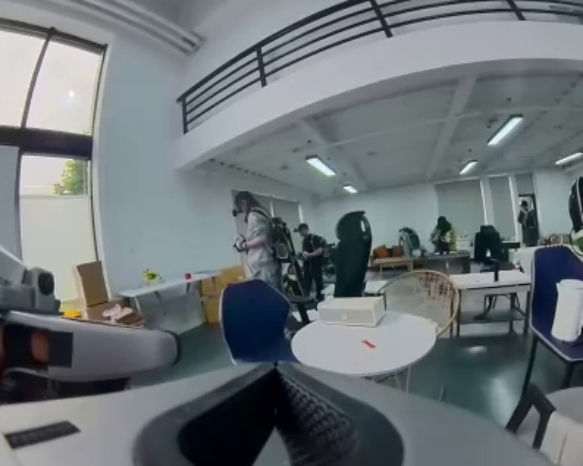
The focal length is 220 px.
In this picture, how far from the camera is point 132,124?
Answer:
2.56 m.
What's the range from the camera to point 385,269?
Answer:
5.97 m.
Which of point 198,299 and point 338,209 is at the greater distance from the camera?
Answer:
Point 338,209.
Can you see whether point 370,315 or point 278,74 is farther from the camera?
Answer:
Point 278,74.
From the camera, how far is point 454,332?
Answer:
1.71 m.
